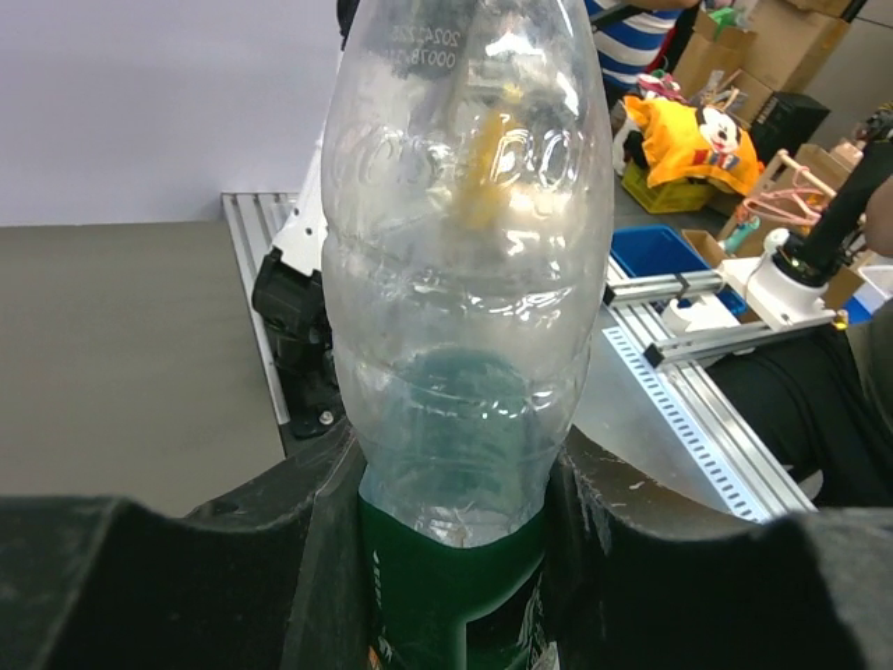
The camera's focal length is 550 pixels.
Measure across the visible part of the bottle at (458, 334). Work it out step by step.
True span ≈ 4.2 cm
Endpoints: (334, 334), (589, 334)
Span in the image = 589 − 334 = 255 px
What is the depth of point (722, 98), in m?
3.51
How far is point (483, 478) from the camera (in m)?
0.09
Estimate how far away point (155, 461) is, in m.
0.50
